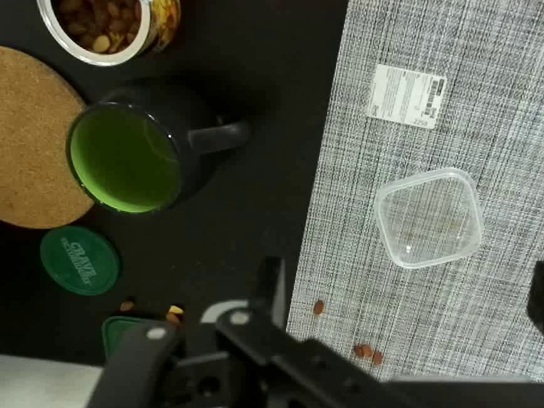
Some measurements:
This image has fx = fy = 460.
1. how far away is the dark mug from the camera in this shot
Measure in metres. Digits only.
0.36
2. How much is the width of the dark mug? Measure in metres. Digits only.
0.12
